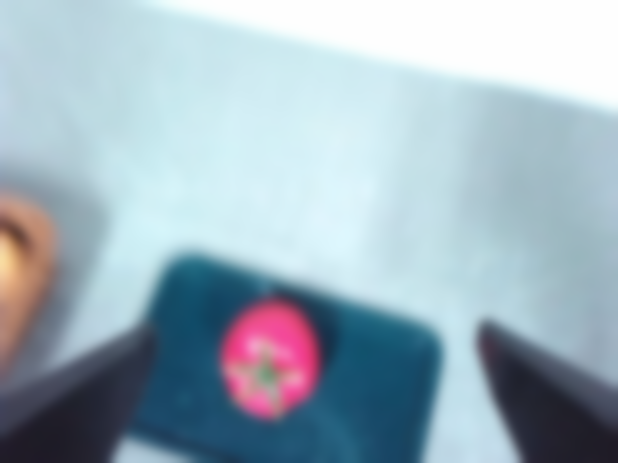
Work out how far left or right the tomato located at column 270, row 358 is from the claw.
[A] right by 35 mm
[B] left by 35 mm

B

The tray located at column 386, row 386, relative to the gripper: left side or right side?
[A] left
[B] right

B

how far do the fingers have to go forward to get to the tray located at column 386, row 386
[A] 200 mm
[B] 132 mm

A

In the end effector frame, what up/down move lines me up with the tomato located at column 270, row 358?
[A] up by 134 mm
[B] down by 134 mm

B

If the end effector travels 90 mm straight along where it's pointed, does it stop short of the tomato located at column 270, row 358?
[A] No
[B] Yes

B

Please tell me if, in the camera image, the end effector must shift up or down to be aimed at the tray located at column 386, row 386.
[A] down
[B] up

A

